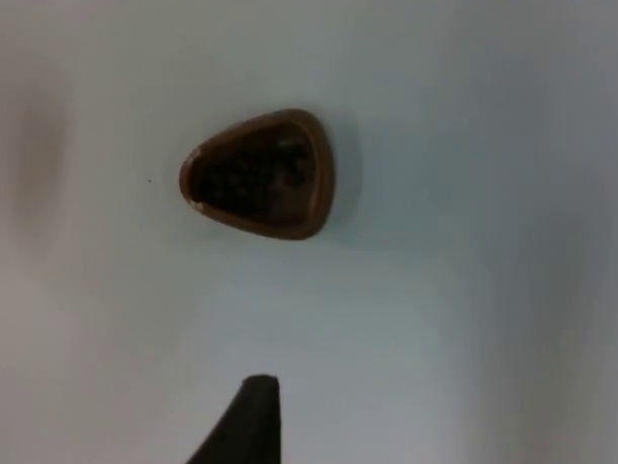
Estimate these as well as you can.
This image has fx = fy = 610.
(1) Estimate how far point x=148, y=319 lies from the cup near x=260, y=172 in the physical scene.
Solution: About 4.7 inches.
(2) The cup near x=260, y=172 is how far from the camera?
Solution: About 15.1 inches.
(3) Find the distance between point x=305, y=78 and the camera.
Solution: About 15.2 inches.
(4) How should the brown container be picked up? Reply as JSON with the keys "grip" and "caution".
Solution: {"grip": "pinch the rim or opposite outer sides gently", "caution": "keep it upright so anything inside doesn't spill"}
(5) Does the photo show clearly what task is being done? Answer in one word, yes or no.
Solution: No
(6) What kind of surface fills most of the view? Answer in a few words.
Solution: A plain, pale grey surface
